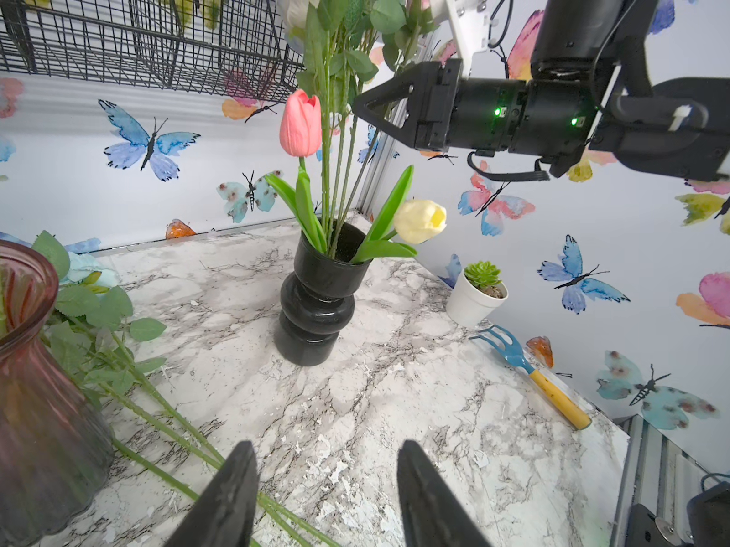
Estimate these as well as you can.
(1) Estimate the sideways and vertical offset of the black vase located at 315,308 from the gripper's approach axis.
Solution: left 0.7 centimetres; down 12.1 centimetres
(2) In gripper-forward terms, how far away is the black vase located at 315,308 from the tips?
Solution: 27.1 centimetres
